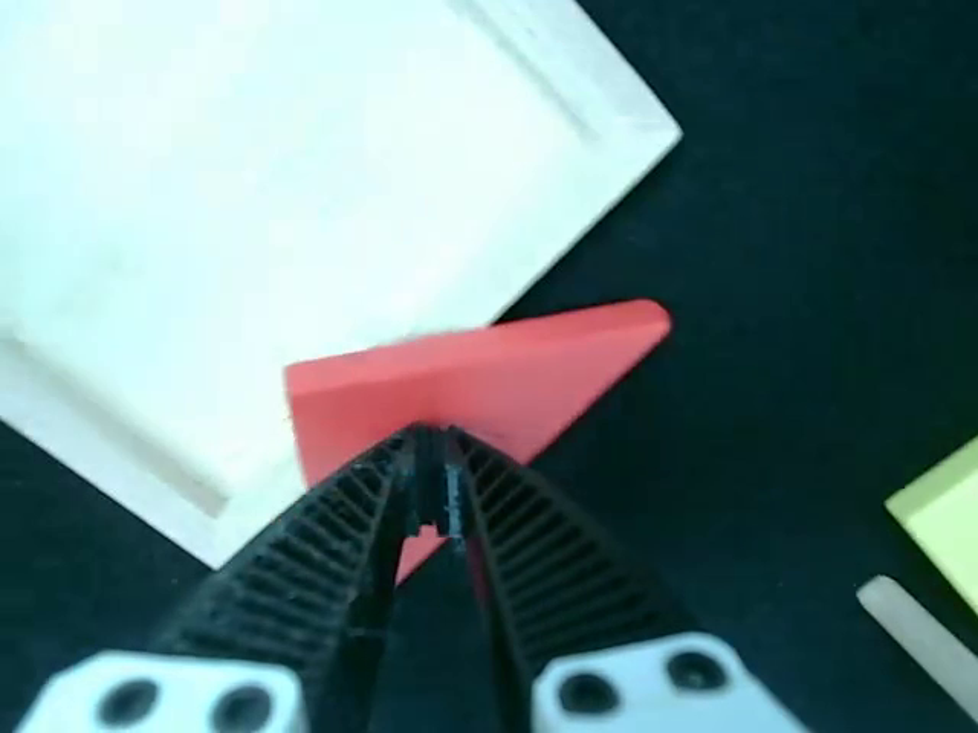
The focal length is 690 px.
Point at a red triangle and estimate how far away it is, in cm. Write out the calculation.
Pixel: (505, 368)
Edges: (295, 431), (623, 373)
Size in pixels = √((623 − 295)² + (431 − 373)²) = 333 px
True size ≈ 6.2 cm
Distance = focal length × true size ÷ size in pixels = 690 × 6.2 ÷ 333 = 12.8 cm
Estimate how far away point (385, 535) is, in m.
0.104
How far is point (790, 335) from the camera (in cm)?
13.3
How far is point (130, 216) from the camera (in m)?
0.121
